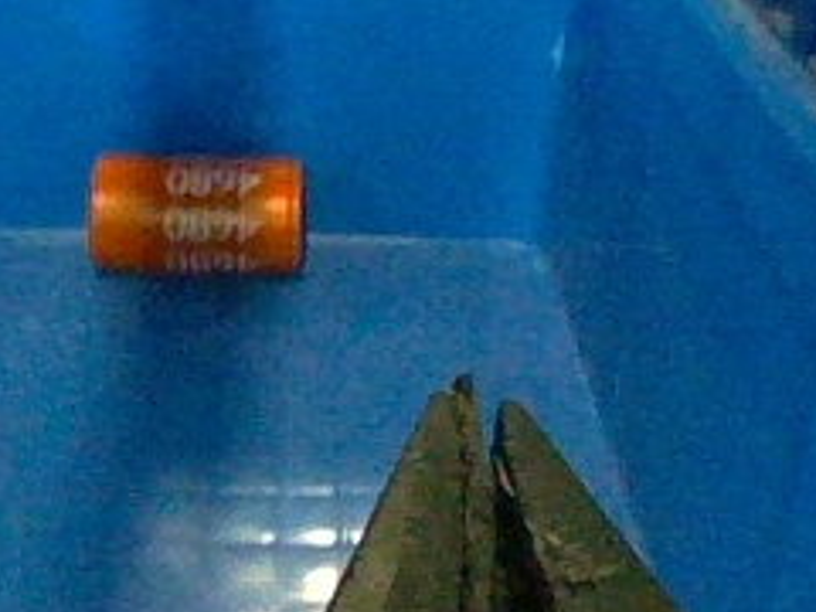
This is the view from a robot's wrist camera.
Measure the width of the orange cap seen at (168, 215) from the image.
Approximately 4.3 cm.
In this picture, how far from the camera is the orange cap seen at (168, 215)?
Estimated at 50.7 cm.
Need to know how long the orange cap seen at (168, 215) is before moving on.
around 7.9 cm
